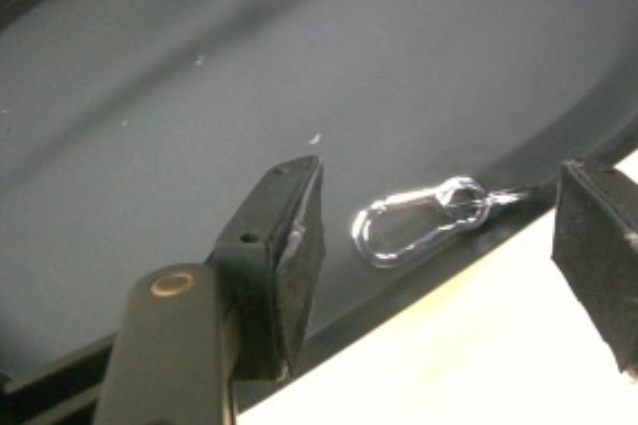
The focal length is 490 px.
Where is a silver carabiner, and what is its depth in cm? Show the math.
Position in the image: (461, 199)
Endpoints: (435, 186), (458, 233)
Apparent span = √((458 - 435)² + (233 - 186)²) = 52 px
Physical span ≈ 1.8 cm
Distance = focal length · physical span / apparent span = 490 · 1.8 / 52 = 17.0 cm
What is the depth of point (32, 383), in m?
0.06
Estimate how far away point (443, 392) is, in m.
0.17
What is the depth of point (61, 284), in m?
0.16
